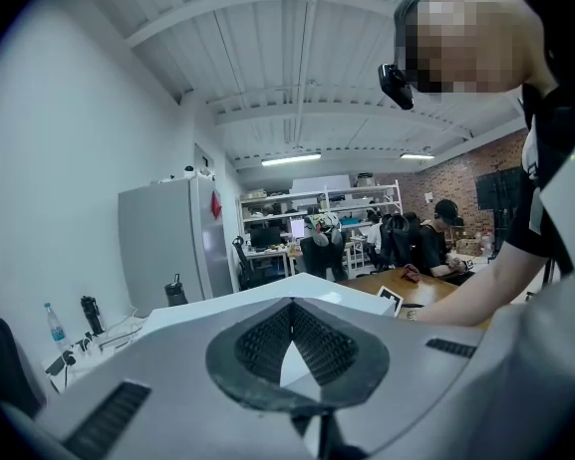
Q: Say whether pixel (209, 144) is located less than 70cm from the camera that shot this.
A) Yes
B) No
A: B) No
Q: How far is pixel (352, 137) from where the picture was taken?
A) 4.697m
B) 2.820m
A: B) 2.820m
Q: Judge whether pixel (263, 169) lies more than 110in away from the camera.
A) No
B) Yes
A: B) Yes
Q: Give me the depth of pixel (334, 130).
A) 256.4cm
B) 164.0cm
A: A) 256.4cm
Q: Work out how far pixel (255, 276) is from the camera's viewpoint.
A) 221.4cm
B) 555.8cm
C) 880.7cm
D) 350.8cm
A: A) 221.4cm
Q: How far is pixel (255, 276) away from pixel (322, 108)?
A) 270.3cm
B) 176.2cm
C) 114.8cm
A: A) 270.3cm
